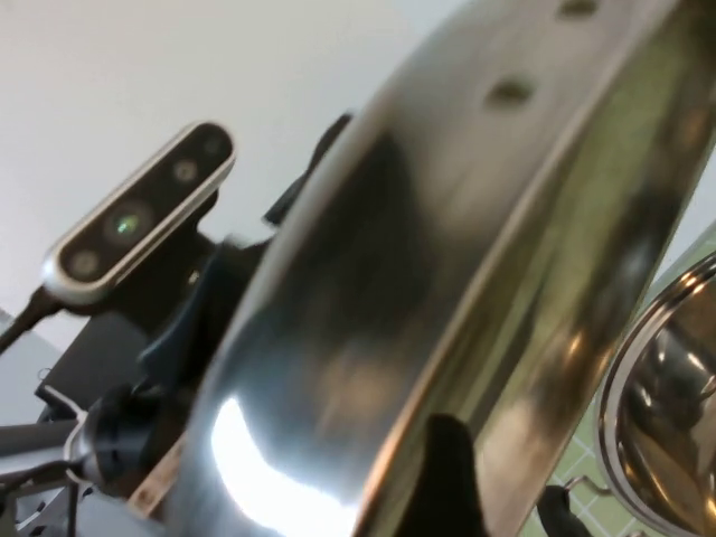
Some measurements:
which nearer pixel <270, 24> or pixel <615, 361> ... pixel <615, 361>
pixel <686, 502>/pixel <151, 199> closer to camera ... pixel <151, 199>
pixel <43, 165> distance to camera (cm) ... 85.2
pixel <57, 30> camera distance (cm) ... 78.6
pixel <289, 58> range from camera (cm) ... 80.2
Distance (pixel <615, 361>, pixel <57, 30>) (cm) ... 69.8
